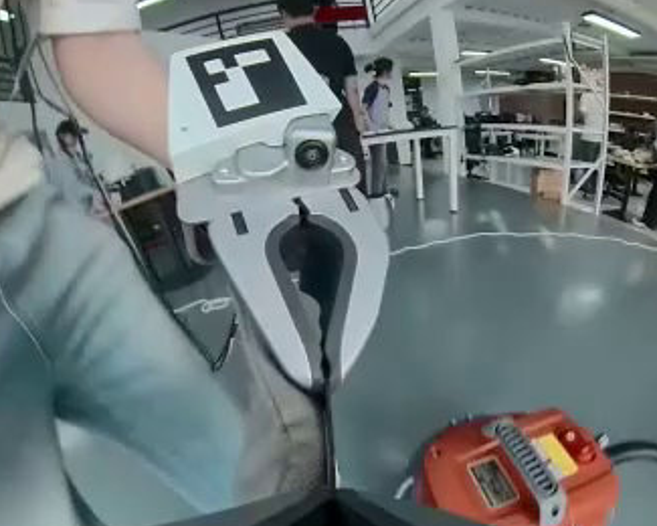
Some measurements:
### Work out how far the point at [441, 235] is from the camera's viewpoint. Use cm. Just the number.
214

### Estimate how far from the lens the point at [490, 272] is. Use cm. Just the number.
156

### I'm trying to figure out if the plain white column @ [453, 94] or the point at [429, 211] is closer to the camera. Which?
point at [429, 211]

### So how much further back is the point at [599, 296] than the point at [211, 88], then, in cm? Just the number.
103

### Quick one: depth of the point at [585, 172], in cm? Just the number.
253

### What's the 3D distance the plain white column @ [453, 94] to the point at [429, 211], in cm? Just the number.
210

